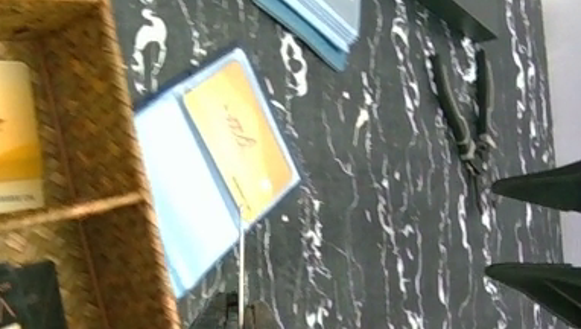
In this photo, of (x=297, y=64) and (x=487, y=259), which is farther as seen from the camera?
(x=487, y=259)

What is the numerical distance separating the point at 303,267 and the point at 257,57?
14.5 centimetres

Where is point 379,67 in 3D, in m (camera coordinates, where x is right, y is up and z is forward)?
(0.073, 0.079, 0.564)

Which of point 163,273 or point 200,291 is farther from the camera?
point 200,291

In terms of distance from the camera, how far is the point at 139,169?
0.276m

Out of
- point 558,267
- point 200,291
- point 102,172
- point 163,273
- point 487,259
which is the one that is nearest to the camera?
point 163,273

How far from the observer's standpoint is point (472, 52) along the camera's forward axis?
71.5 cm

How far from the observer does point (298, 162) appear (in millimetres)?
464

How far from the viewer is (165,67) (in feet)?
1.246

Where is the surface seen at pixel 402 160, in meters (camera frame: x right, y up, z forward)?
(0.095, 0.002, 0.576)

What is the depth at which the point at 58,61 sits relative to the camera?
310 millimetres

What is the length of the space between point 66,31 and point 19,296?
0.122 meters

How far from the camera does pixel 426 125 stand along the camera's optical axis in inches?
24.30

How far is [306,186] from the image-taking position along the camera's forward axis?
0.466m

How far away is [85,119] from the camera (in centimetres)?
30.2

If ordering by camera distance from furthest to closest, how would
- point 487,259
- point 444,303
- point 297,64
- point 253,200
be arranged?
point 487,259, point 444,303, point 297,64, point 253,200

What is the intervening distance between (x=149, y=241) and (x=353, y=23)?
288 mm

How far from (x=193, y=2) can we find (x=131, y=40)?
5.8 centimetres

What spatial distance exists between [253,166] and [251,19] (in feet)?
0.336

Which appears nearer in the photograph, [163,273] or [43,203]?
[163,273]

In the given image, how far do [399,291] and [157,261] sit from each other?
312 millimetres

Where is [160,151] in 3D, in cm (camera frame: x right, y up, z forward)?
(-7.0, 0.7, 35.2)

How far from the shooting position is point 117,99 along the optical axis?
10.90 inches
